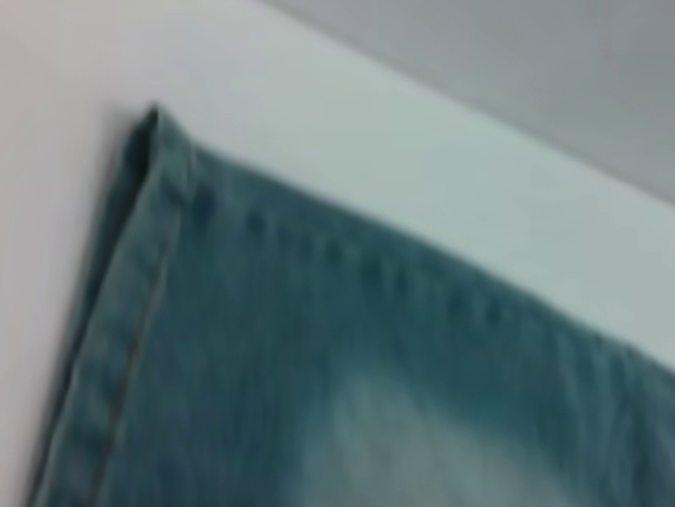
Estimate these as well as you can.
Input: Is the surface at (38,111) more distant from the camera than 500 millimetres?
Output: no
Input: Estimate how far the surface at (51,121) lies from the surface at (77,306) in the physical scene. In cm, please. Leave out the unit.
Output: 5.7
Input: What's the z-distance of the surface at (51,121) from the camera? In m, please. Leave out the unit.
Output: 0.290
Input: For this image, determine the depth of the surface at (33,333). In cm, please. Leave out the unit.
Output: 26.0
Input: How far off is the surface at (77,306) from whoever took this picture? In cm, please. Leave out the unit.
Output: 27.2
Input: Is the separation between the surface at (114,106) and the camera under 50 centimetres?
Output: yes
